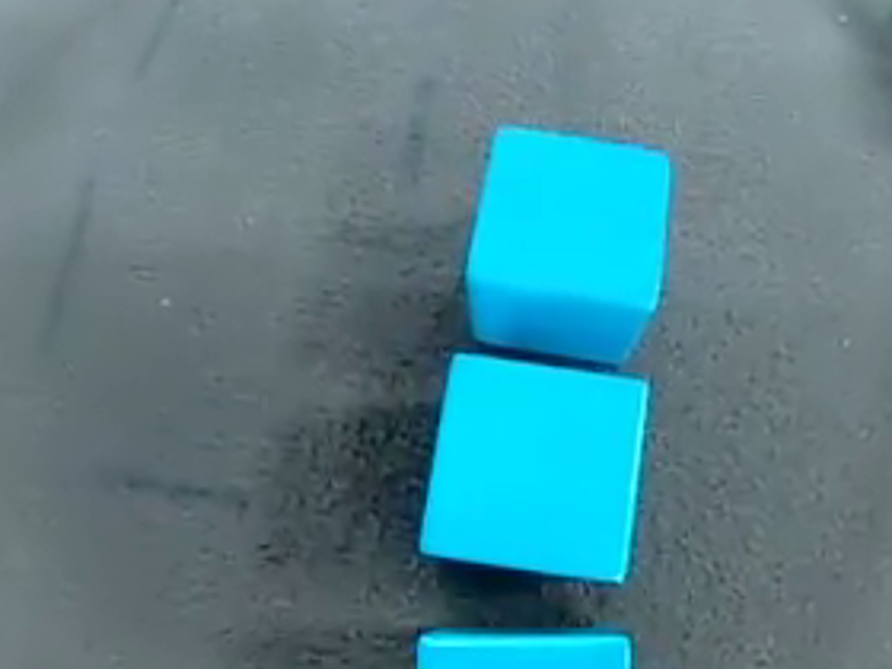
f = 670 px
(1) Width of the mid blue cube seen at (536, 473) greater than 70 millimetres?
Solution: No
